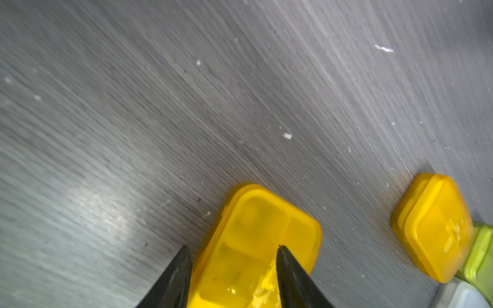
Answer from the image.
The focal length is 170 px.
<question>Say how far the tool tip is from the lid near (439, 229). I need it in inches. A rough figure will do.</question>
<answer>around 7 in</answer>
